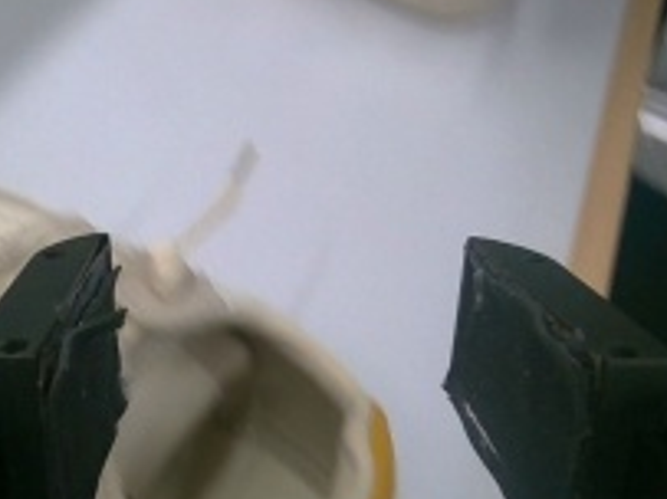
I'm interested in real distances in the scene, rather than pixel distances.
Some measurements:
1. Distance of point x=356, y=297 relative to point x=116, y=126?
10.5 centimetres
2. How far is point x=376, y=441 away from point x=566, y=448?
5.6 centimetres
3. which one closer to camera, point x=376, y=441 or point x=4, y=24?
point x=376, y=441
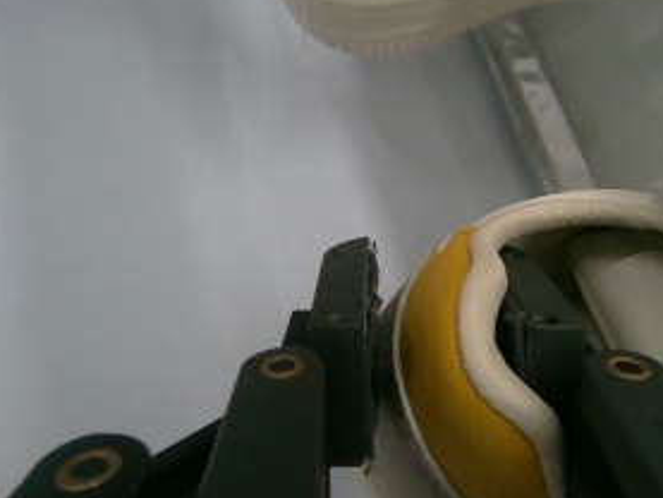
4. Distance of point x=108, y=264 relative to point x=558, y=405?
14.6 centimetres
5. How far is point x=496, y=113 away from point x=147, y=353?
15.0 centimetres
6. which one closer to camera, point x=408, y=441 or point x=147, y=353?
point x=408, y=441
